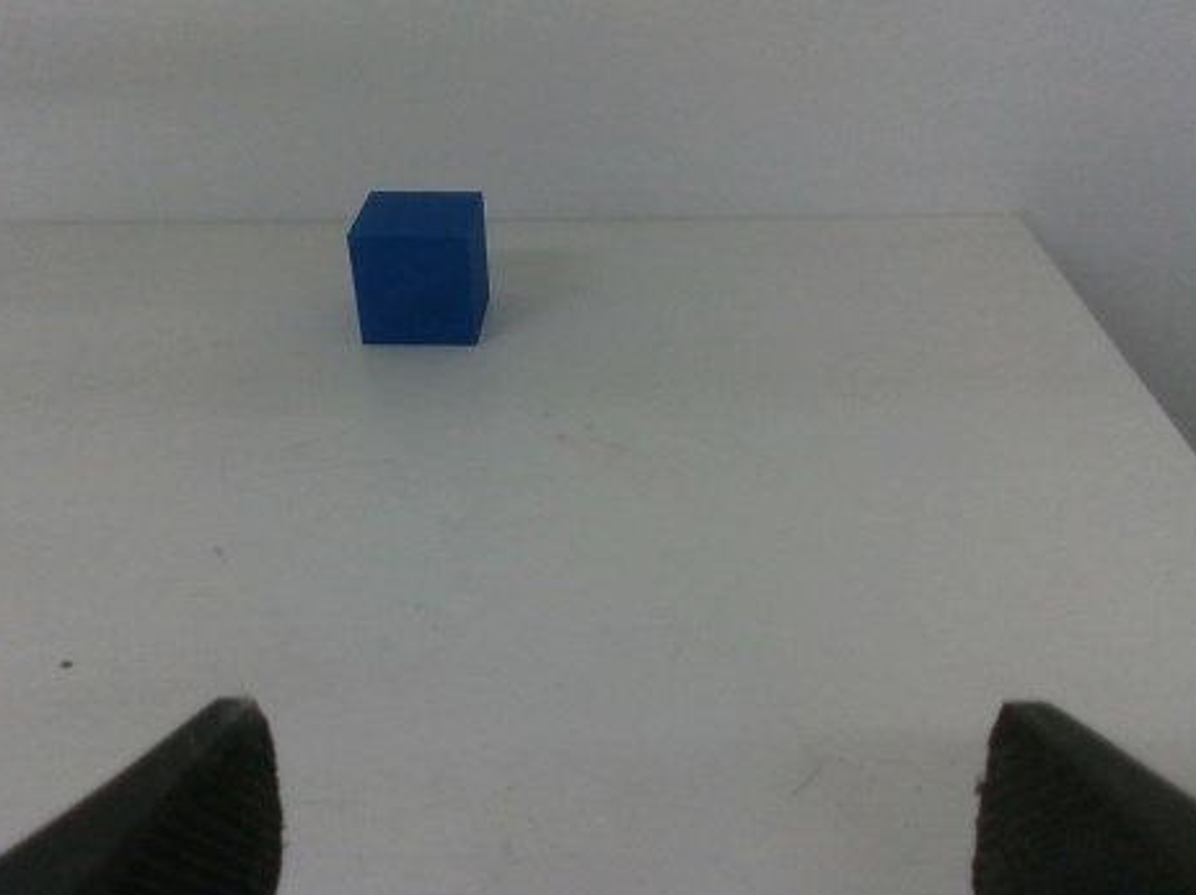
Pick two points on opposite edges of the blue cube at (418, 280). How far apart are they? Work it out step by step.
Real size ≈ 6.8 cm
Edge pixels: (418, 192), (418, 345)
Size in pixels = 345 − 192 = 153 px
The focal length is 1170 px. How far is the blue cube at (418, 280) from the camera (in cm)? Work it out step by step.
Depth = focal length × real size / size in pixels = 1170 × 6.8 / 153 = 52.0 cm
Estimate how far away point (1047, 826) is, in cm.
10.3
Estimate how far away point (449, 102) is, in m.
0.614
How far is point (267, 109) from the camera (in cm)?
62.0
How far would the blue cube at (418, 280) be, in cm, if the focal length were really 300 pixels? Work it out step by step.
Depth = focal length × real size / size in pixels = 300 × 6.8 / 153 = 13.3 cm
